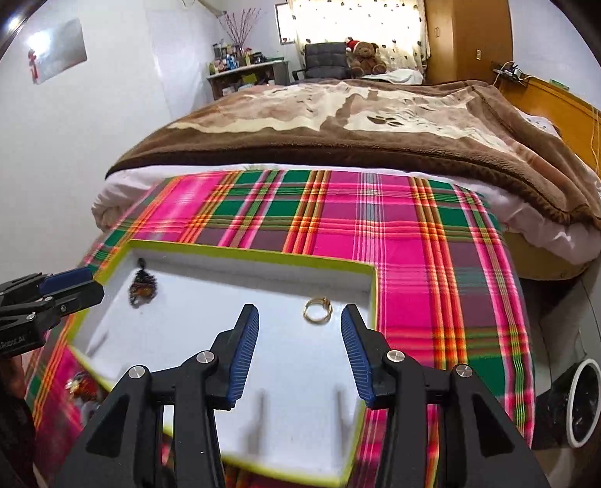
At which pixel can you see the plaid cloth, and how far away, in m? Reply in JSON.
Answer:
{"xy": [416, 244], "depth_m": 0.220}

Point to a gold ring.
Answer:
[317,310]

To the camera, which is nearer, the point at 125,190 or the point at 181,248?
the point at 181,248

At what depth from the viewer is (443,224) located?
23.4 cm

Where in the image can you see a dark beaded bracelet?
(142, 287)

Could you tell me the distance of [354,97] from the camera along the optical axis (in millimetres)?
969

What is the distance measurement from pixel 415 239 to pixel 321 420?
0.616 ft

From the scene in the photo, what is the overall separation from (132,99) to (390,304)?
75.13 inches

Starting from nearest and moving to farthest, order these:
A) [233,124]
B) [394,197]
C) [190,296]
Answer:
[190,296] < [394,197] < [233,124]

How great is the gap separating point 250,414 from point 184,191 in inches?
13.71

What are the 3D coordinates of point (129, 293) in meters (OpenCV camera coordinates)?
(-0.196, 0.055, 0.216)

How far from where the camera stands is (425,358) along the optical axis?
0.142 metres

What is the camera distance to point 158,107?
1.397 metres

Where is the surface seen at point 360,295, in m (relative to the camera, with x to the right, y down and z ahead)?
(0.049, 0.041, 0.184)

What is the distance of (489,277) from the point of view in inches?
6.95

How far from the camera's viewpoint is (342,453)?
10.5cm

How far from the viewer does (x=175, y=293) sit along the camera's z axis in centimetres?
21.0

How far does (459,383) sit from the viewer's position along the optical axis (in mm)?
55

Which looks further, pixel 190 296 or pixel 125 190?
pixel 125 190

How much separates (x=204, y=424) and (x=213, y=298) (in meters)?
0.167
